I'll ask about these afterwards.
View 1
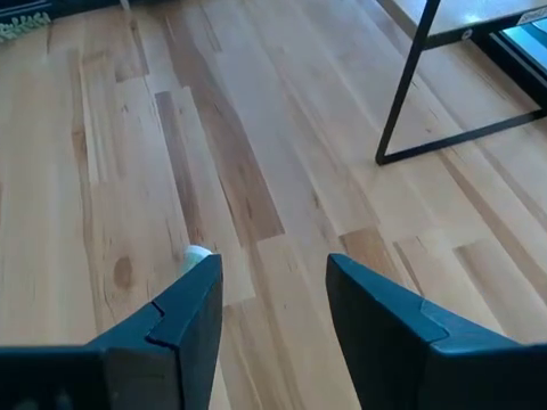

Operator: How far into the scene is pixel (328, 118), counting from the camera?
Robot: 42.0cm
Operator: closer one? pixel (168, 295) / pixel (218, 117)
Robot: pixel (168, 295)
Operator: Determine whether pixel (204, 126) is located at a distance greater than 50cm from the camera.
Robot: no
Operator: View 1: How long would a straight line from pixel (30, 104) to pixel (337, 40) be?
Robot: 40.1cm
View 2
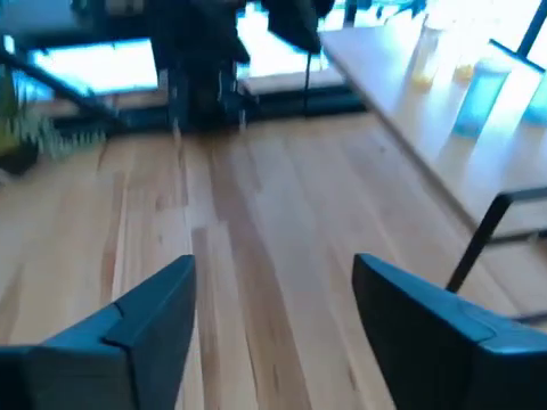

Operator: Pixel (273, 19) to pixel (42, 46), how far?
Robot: 76.3cm
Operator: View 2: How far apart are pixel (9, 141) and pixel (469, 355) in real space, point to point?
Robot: 56.8cm
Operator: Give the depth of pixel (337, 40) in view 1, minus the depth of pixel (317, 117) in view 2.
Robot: -14.0cm
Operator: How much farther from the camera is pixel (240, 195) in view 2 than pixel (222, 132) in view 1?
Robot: 7.9cm
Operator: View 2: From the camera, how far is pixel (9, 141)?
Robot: 46.6cm
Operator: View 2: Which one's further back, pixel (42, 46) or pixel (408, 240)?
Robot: pixel (42, 46)
